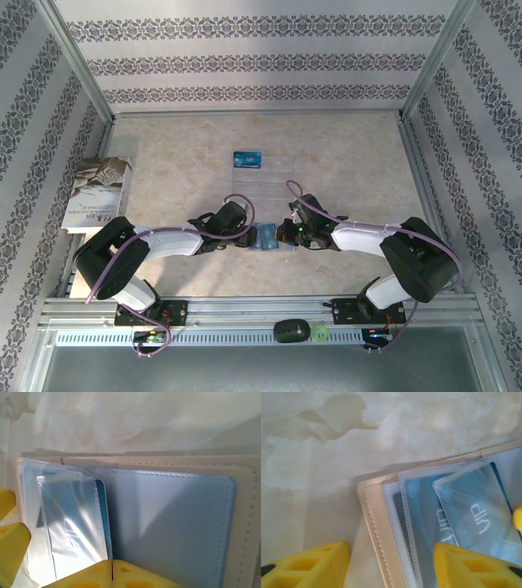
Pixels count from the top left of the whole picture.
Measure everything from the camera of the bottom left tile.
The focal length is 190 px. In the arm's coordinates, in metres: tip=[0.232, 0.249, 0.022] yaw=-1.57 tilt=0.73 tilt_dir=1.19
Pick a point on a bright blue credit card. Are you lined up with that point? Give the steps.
Bright blue credit card: at (101, 508)
Spot straight below the gripper: (123, 561)
Offset right in the picture ≈ -0.009 m
Offset up in the picture ≈ 0.030 m
Picture right, in the arm's axes = (cos(yaw), sin(yaw)) = (cos(-1.57), sin(-1.57)) = (0.001, -1.000)
Picture up, in the arm's axes = (-sin(yaw), cos(yaw)) = (1.000, 0.001)
Move = offset right × picture right + offset up × picture up = -0.009 × (0.001, -1.000) + 0.030 × (1.000, 0.001) = (0.030, 0.009) m
Goal = tip + move = (0.232, 0.249) + (0.030, 0.009) = (0.262, 0.258) m
Distance to move = √(0.030² + 0.009²) = 0.031 m
Lined up (within 0.02 m)? 0.031 ≥ 0.02, so no
